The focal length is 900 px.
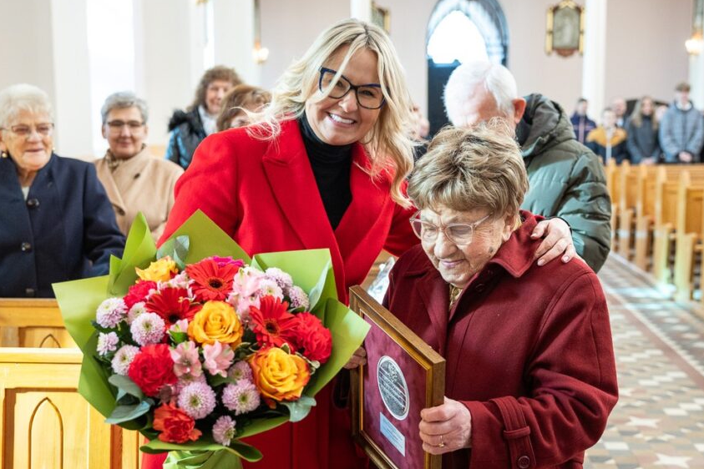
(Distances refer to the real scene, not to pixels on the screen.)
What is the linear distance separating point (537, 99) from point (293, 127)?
4.33ft

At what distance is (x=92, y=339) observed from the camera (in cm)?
154

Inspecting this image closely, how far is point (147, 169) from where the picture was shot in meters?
4.31

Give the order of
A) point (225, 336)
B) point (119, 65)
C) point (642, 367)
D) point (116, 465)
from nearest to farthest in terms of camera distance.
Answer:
point (225, 336)
point (116, 465)
point (642, 367)
point (119, 65)

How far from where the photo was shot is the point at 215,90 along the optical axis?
5.26 m

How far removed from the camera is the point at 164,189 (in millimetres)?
4287

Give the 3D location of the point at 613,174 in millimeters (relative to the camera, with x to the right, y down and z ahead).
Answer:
(3629, -829, 12384)

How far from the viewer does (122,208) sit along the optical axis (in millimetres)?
4176

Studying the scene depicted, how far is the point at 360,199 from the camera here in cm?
213

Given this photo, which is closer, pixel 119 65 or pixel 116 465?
pixel 116 465

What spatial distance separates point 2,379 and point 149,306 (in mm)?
1267

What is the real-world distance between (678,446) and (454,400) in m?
3.48

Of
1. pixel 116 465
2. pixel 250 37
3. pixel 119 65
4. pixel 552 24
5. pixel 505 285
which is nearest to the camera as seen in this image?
pixel 505 285

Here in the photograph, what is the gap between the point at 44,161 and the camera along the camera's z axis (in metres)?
3.35

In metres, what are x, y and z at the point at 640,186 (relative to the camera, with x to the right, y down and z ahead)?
(3.32, -0.55, 10.28)

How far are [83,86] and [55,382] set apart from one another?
14.3 ft

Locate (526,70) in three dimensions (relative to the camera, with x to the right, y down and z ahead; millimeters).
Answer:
(4242, -3987, 21748)

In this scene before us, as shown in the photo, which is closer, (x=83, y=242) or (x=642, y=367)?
(x=83, y=242)

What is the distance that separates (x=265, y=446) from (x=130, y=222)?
7.65 ft

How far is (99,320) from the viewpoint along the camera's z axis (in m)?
1.51

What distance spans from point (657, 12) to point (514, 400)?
21632mm

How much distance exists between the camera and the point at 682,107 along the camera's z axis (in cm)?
1328
